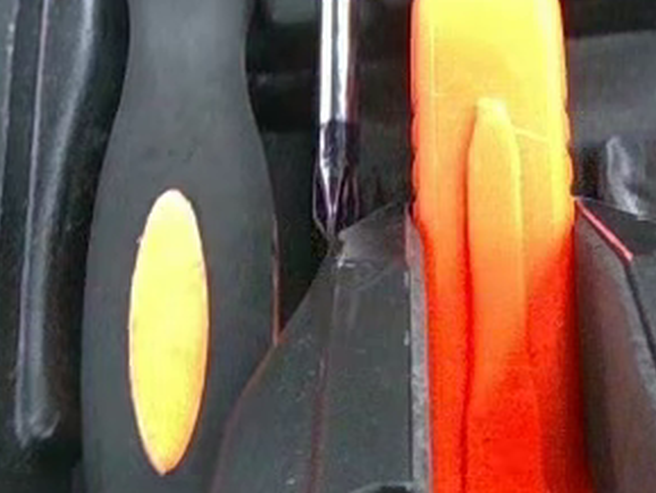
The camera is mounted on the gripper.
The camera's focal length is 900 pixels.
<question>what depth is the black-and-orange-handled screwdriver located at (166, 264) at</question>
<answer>10.4 centimeters or so.</answer>
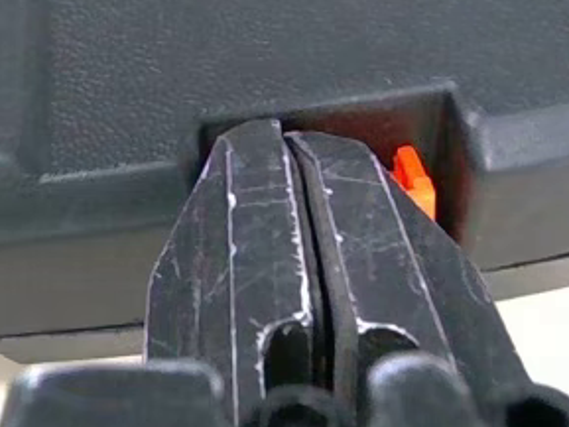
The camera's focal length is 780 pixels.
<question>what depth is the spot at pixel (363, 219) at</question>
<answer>7.6 centimeters or so.</answer>
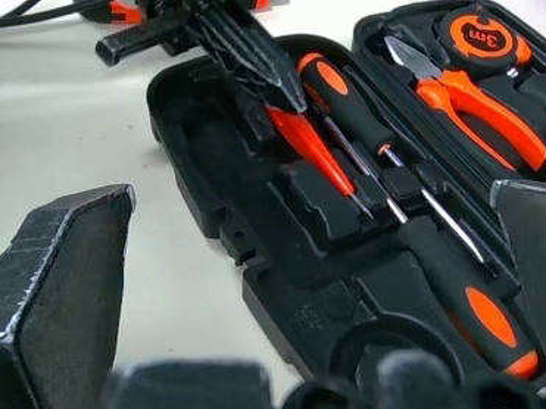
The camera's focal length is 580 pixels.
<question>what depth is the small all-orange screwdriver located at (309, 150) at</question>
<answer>31.1 centimeters or so.</answer>
